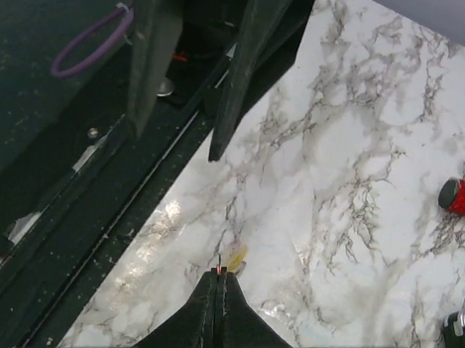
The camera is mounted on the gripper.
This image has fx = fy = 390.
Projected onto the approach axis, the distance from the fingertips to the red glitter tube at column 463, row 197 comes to 22.7 centimetres.
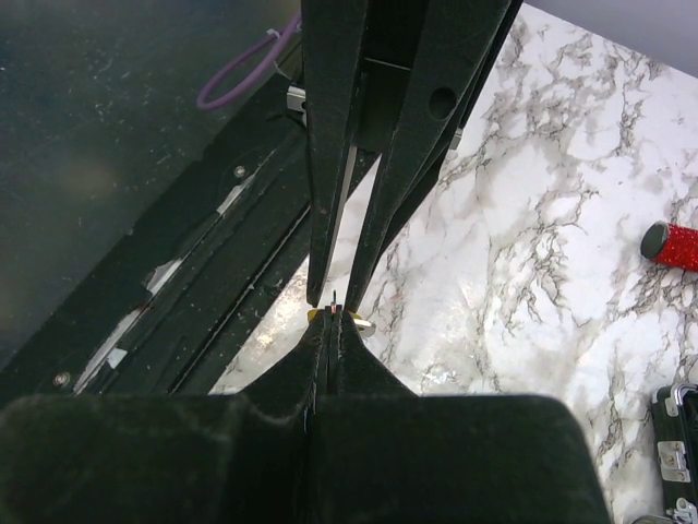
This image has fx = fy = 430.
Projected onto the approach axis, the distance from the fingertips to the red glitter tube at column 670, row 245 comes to 18.6 centimetres.
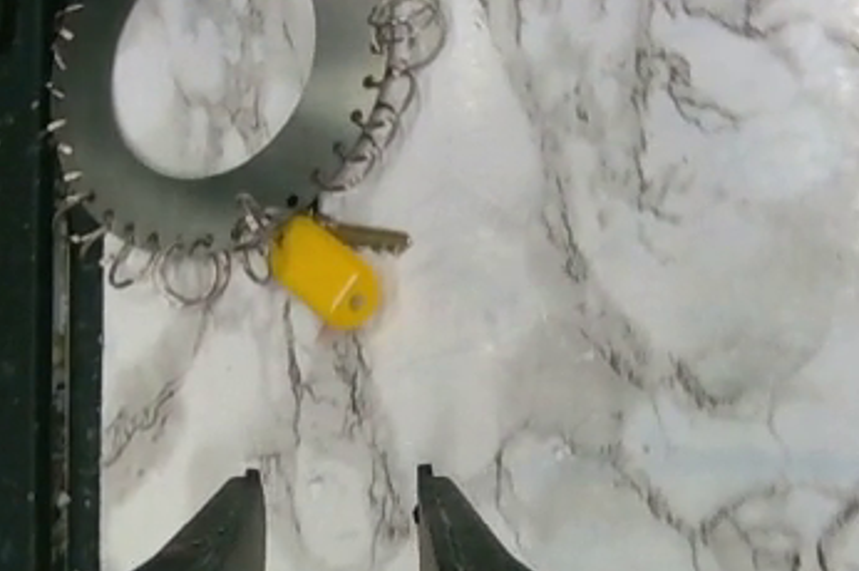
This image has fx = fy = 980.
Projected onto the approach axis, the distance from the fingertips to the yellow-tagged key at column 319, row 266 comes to 14.2 centimetres.
